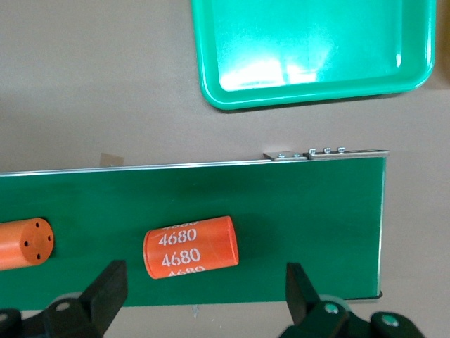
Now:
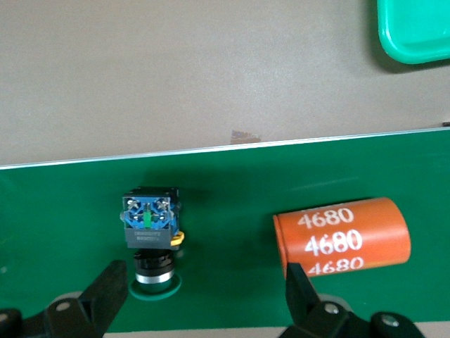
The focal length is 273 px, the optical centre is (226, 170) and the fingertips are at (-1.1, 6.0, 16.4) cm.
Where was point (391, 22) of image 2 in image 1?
[208, 78]
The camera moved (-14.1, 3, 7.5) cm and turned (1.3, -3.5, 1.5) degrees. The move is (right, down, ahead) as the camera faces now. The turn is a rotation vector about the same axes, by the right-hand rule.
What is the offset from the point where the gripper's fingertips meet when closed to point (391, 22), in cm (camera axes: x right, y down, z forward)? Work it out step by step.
Same point in image 1: (208, 78)
Lens distortion: small
With the camera's turn undone = (208, 78) rotated by (-1.3, 3.5, -1.5) degrees = (222, 85)
Shift in x = 222 - 391 = -169 px
Pixels from centre = 222 - 226 = -4 px
Depth = (focal length * move right - pixels from centre * move ahead) / shift = (273 * (-14.1) - (-4) * 7.5) / (-169) = (-3849.3 - (-30)) / (-169) = -3819.3 / (-169) = 22.6 cm
Right of the camera = (x - centre x) * depth / focal length = (391 - 226) * 22.6 / 273 = 13.7 cm
Down from the camera = (y - centre y) * depth / focal length = (22 - 170) * 22.6 / 273 = -12.3 cm
From the fingertips = (right, down, depth) - fingertips = (13.7, -12.3, 22.6) - (-1.1, 6.0, 16.4) = (14.8, -18.3, 6.2) cm
Between the fingers? no
